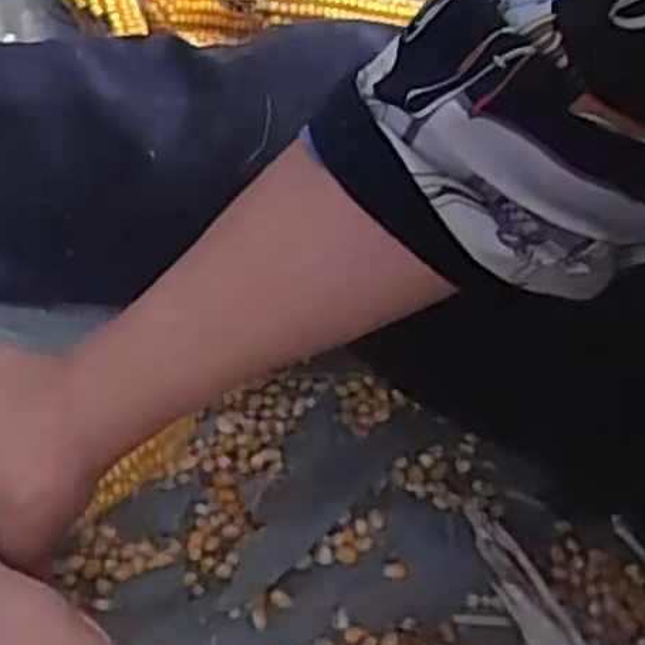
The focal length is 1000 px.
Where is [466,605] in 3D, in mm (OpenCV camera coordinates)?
(72, 147, 594)

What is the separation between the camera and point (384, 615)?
0.586 meters

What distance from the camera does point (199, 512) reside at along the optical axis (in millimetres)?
590

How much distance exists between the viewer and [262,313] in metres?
0.401

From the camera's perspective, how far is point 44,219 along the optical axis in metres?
0.566

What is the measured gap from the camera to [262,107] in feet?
1.630

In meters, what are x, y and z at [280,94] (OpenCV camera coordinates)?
(-0.021, -0.115, 0.498)

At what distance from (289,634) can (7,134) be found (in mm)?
312

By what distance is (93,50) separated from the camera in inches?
21.41

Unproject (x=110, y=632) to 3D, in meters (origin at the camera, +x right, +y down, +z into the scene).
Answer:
(-0.116, 0.164, 0.558)

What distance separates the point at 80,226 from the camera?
22.23 inches

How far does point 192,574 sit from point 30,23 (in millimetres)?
397

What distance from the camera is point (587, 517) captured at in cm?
61.0

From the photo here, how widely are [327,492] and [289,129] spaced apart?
223mm

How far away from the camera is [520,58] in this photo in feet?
1.027

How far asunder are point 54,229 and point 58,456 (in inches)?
7.06
